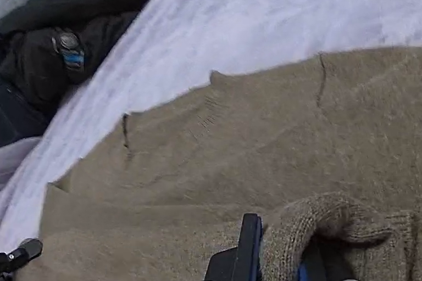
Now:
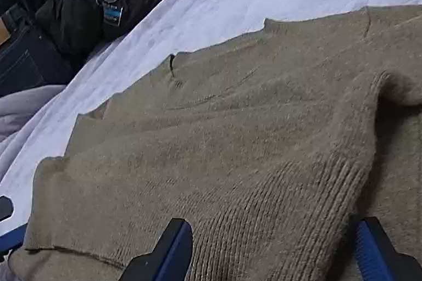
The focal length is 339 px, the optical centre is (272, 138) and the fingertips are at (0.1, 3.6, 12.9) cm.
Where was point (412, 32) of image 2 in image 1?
[374, 100]
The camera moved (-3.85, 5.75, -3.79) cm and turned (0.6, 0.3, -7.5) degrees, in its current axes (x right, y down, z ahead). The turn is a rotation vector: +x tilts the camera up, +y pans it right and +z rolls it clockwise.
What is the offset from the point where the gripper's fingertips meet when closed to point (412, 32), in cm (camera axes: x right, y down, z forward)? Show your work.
In image 1: (374, 100)
Lens distortion: too large to triangulate
Estimated depth ≈ 19.6 cm
Right of the camera ≈ 9.0 cm
Down from the camera ≈ -6.8 cm
Offset = (right, down, depth) − fingertips = (9.0, -6.8, 19.6) − (0.1, 3.6, 12.9) = (8.9, -10.4, 6.7) cm
If I closed now, would that point be between the fingertips? no
